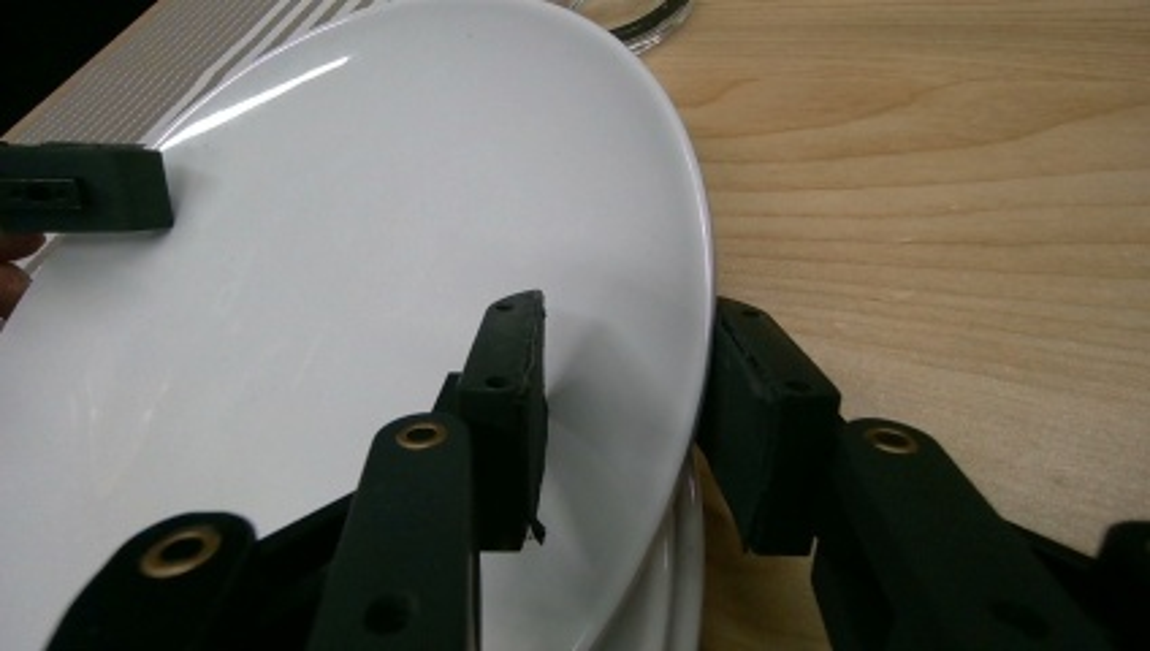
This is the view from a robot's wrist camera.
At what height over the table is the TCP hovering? 24 mm.
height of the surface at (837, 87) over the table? 0 mm.
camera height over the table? 119 mm.
